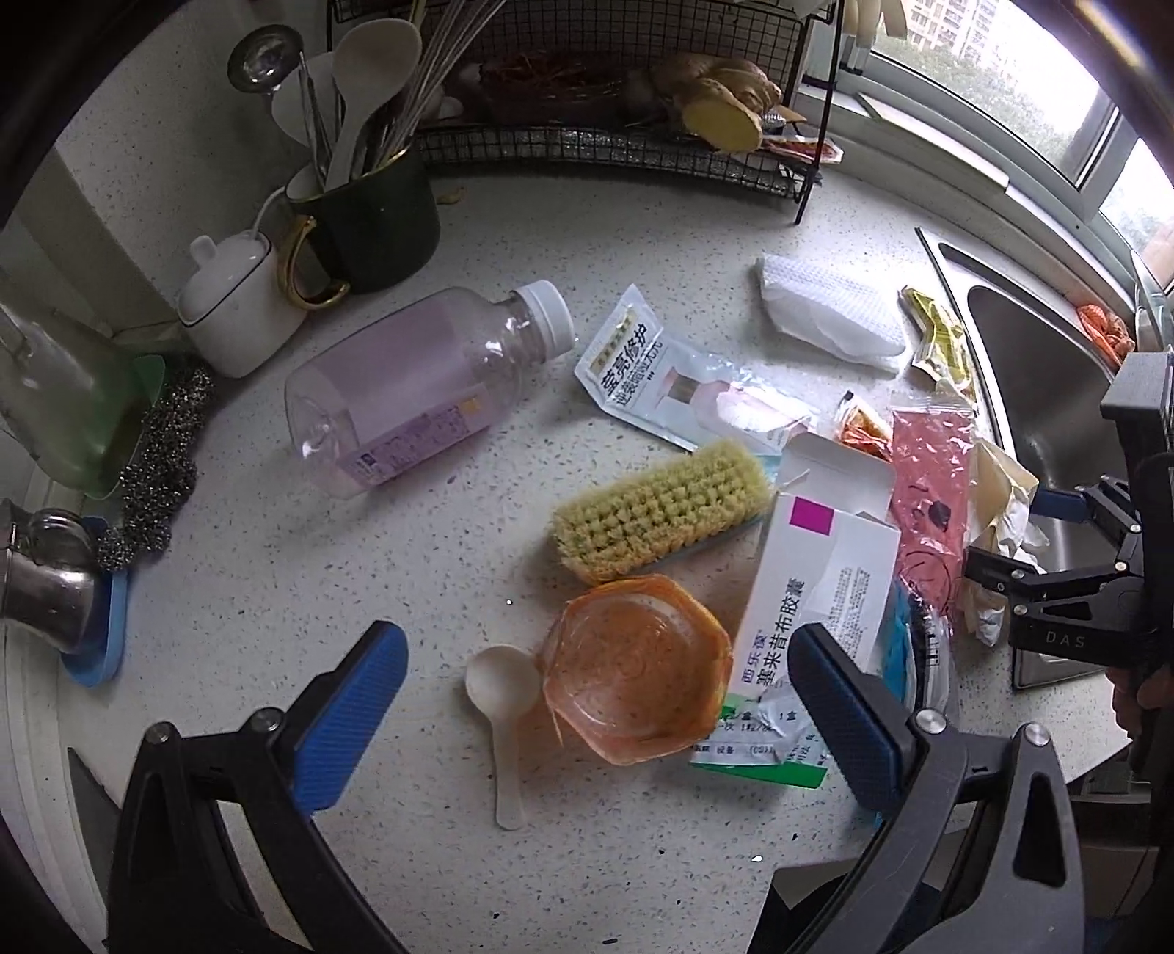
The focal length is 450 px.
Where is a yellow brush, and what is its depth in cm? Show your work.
Pixel: (661, 514)
Edges: (558, 555), (761, 465)
Apparent size = √((761 - 558)² + (555 - 465)²) = 222 px
Actual size ≈ 9.0 cm
Depth = focal length × actual size / apparent size = 450 × 9.0 / 222 = 18.2 cm
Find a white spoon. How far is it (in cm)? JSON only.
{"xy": [503, 698], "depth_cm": 16.4}
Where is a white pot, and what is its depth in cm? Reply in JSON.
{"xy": [235, 301], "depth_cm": 18.0}
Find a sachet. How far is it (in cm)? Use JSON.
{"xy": [646, 368], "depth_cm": 22.5}
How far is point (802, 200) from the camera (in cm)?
26.3
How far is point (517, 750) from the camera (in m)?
0.16
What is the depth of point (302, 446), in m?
0.16
